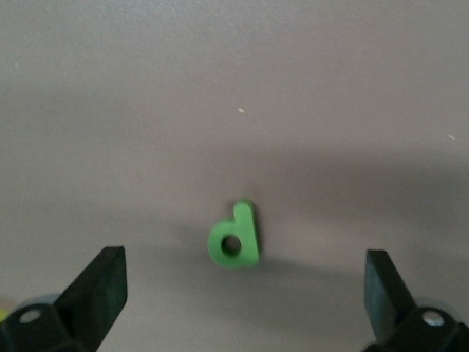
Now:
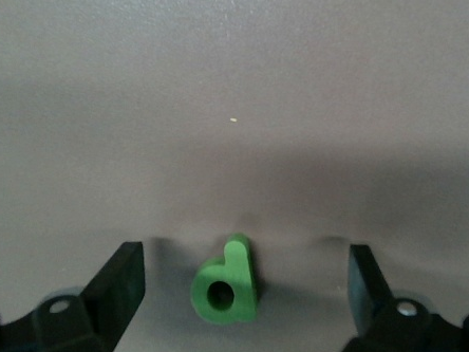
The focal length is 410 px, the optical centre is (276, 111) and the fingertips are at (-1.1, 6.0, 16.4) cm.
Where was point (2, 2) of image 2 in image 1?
[61, 19]
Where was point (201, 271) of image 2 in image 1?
[216, 226]
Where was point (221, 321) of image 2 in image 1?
[231, 266]
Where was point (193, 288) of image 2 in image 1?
[209, 239]
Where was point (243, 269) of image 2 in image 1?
[249, 226]
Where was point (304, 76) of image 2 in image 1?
[296, 77]
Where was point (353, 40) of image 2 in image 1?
[334, 50]
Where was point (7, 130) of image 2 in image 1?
[63, 118]
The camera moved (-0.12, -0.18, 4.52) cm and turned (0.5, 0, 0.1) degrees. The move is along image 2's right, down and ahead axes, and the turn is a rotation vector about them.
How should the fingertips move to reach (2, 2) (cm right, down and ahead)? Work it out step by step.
Same point in image 1: (61, 19)
Lens distortion: small
Corrected for the turn = (61, 19) rotated by (-0.5, 0, -0.1) degrees = (61, 23)
Disparity in x = 61 - 2 = 59 px
Pixels from centre = 61 - 276 = -215 px
Depth = (focal length * move right - pixels from centre * move ahead) / disparity = (410 * (-0.12) - (-215) * 4.52) / 59 = (-49.2 - (-971.8)) / 59 = 922.6 / 59 = 15.6 cm
Right of the camera = (x - centre x) * depth / focal length = (2 - 276) * 15.6 / 410 = -10.4 cm
Down from the camera = (y - centre y) * depth / focal length = (2 - 111) * 15.6 / 410 = -4.1 cm
From the fingertips = (right, down, depth) - fingertips = (-10.4, -4.1, 15.6) - (-1.1, 6.0, 16.4) = (-9.3, -10.1, -0.8) cm
Between the fingers? no
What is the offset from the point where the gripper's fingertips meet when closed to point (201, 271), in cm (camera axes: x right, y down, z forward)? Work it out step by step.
Same point in image 1: (216, 226)
Lens distortion: small
Corrected for the turn = (216, 226) rotated by (-0.5, 0, -0.1) degrees = (216, 230)
Disparity in y = 230 - 271 = -41 px
Pixels from centre = 230 - 111 = 119 px
Depth = (focal length * move down - pixels from centre * move ahead) / disparity = (410 * (-0.18) - 119 * 4.52) / (-41) = (-73.8 - 537.88) / (-41) = -611.68 / (-41) = 14.9 cm
Right of the camera = (x - centre x) * depth / focal length = (201 - 276) * 14.9 / 410 = -2.7 cm
Down from the camera = (y - centre y) * depth / focal length = (271 - 111) * 14.9 / 410 = 5.8 cm
From the fingertips = (right, down, depth) - fingertips = (-2.7, 5.8, 14.9) - (-1.1, 6.0, 16.4) = (-1.6, -0.2, -1.5) cm
Between the fingers? yes
